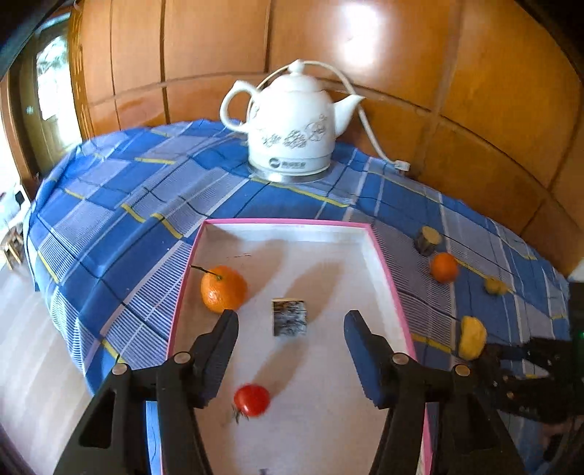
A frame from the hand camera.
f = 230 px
Euclidean the point at column 322, row 206–the point at column 418, row 221 (inches) = 6.4
the point at column 206, row 135 depth (from camera) (inches) = 19.3
the point at column 180, row 122 distance to camera (inches) = 22.3
the point at column 343, row 186 to the point at column 298, row 356 straight line (inches) = 11.2
lens-to-point at column 343, row 186 distance (inches) = 14.1
the point at column 322, row 206 depth value (inches) = 12.1
